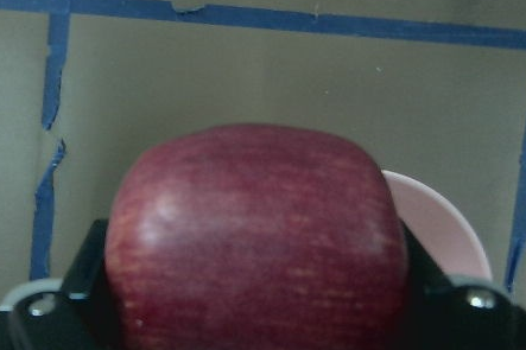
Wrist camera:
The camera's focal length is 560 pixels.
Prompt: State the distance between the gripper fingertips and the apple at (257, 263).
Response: Roughly 46 mm.

